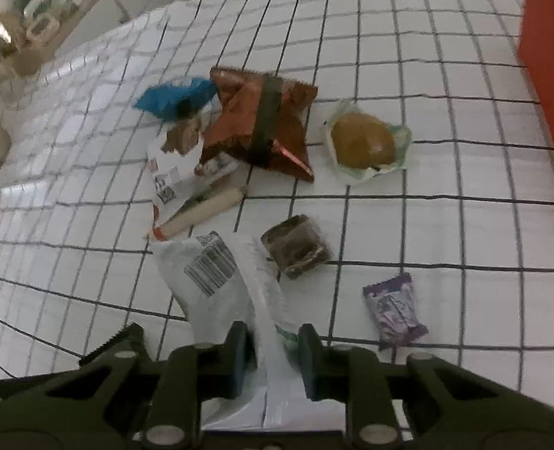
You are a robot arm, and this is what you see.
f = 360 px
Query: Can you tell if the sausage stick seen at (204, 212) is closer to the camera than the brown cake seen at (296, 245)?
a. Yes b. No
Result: b
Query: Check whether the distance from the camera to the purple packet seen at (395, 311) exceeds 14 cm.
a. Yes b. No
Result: a
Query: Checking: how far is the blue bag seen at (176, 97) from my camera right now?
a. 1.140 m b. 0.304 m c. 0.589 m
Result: b
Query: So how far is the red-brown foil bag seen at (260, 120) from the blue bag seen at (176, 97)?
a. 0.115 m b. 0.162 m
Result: a
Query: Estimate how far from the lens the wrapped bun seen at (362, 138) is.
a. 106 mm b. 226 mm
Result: b
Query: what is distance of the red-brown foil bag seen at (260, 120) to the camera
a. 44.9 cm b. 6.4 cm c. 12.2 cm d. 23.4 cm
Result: d
